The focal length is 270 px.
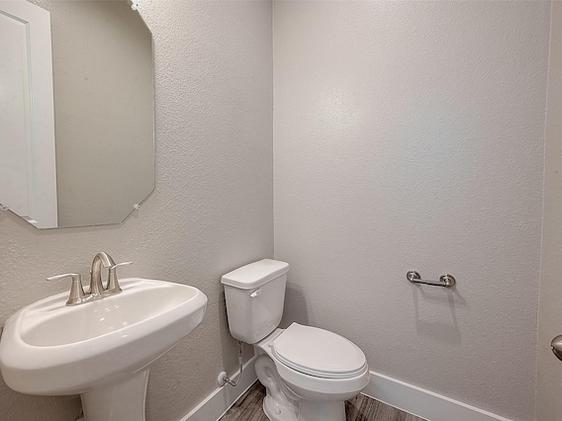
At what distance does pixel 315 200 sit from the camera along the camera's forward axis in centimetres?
165

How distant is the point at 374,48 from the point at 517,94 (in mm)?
695

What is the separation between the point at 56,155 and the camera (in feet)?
2.76

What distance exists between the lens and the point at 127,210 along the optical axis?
3.28 feet

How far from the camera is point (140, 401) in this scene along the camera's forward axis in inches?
33.7

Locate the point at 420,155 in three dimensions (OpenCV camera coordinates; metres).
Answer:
(0.70, -0.28, 1.36)

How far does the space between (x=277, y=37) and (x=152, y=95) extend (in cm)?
106

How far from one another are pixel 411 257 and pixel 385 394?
0.80m

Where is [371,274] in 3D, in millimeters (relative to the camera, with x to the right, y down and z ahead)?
(509, 358, 1504)

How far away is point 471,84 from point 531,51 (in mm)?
223

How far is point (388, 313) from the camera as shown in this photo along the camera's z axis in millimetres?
1478

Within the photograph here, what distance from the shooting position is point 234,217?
1469mm

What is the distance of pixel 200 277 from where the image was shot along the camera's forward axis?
1.28 m

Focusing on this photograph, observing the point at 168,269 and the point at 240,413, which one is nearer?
the point at 168,269

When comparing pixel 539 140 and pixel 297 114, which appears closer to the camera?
pixel 539 140

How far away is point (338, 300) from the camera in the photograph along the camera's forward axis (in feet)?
5.29

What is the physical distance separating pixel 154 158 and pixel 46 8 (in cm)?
53

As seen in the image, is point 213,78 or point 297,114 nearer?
point 213,78

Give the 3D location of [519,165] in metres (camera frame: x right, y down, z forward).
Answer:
(1.04, -0.20, 1.18)

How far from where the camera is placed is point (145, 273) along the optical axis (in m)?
1.06

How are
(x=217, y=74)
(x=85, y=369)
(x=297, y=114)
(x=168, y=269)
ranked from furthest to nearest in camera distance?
(x=297, y=114) > (x=217, y=74) > (x=168, y=269) > (x=85, y=369)

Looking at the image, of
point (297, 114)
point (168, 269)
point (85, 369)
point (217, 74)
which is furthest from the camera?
point (297, 114)

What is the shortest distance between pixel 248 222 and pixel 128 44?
99 cm
